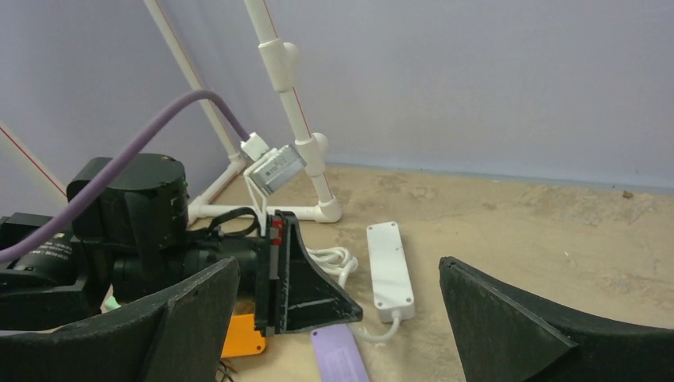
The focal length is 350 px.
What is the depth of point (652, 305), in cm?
37.2
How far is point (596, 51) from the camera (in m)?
0.451
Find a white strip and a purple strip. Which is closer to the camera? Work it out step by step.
White strip: at (389, 271), depth ≈ 47.1 cm
Purple strip: at (337, 355), depth ≈ 40.0 cm
Comparison: 40.0 < 47.1
Closer: purple strip
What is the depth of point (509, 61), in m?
0.514
